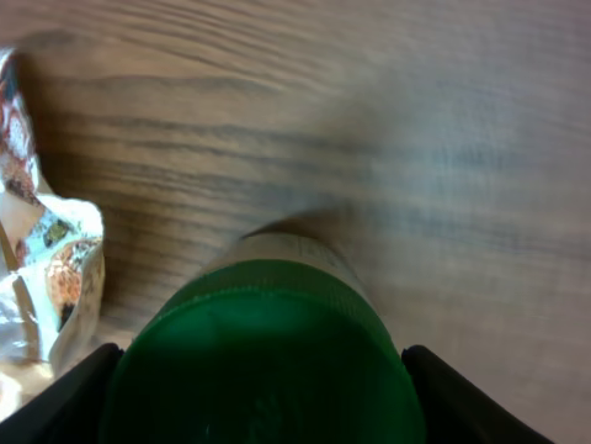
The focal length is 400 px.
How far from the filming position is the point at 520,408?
159 mm

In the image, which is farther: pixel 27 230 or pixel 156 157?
pixel 156 157

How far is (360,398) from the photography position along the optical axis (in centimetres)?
7.8

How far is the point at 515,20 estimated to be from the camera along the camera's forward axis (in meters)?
0.147

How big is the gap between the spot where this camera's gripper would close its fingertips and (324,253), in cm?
6.2

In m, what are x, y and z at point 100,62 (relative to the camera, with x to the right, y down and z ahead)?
(-0.085, -0.069, 0.168)

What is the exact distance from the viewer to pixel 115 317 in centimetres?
17.8

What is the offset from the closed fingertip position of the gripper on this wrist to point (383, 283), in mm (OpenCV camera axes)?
(40, -10, 67)

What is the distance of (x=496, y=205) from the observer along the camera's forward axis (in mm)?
154

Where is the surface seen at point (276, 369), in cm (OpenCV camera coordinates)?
(-0.4, 2.9, 7.8)

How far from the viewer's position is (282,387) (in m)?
0.079

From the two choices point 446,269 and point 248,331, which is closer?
point 248,331

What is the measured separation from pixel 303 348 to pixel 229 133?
0.109 meters

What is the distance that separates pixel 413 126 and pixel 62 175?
0.500 feet

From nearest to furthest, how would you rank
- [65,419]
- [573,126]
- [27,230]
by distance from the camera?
1. [65,419]
2. [27,230]
3. [573,126]

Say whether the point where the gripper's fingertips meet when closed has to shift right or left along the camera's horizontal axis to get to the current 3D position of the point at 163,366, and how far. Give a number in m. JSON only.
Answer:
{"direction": "left", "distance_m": 0.021}

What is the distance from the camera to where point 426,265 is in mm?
159

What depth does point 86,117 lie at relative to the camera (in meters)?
0.171

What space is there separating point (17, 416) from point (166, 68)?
142 millimetres

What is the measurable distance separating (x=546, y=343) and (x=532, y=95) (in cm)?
9.3

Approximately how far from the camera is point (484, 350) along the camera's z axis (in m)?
0.159

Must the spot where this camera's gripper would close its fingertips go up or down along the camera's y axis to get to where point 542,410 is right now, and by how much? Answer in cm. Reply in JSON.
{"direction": "down", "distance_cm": 3.8}

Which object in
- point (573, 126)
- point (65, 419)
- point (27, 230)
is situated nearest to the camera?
point (65, 419)

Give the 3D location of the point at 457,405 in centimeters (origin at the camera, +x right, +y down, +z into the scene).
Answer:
(2.7, 3.1, 6.8)

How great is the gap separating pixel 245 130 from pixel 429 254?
88 mm

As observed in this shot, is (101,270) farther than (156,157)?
No
